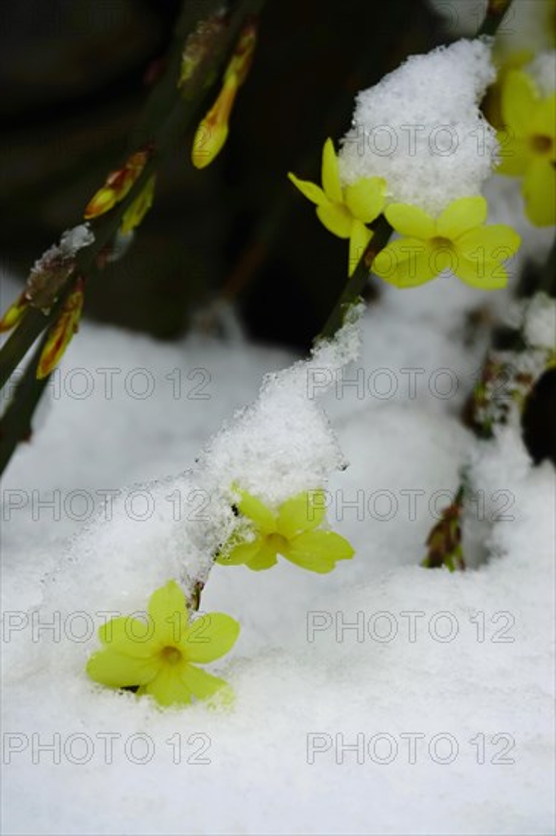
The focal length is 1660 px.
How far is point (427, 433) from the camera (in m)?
0.329
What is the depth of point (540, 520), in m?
0.299
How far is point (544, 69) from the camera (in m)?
0.311
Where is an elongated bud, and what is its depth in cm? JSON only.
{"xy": [224, 102], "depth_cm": 26.8}
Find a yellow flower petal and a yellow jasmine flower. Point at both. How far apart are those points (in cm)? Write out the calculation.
Yellow flower petal: at (122, 669), depth ≈ 25.0 cm
Yellow jasmine flower: at (163, 651), depth ≈ 24.8 cm
Difference in the image plane ≈ 0.7 cm
Depth difference = 25.0 − 24.8 = 0.2 cm
Straight-line distance = √(difference in the image plane² + depth difference²) = √(0.7² + 0.2²) = 0.7 cm
